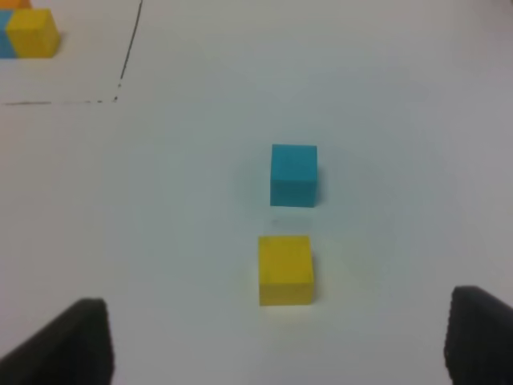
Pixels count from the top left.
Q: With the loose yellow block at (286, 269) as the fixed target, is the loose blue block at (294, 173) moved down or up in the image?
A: Down
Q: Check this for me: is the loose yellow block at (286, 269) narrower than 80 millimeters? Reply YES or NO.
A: YES
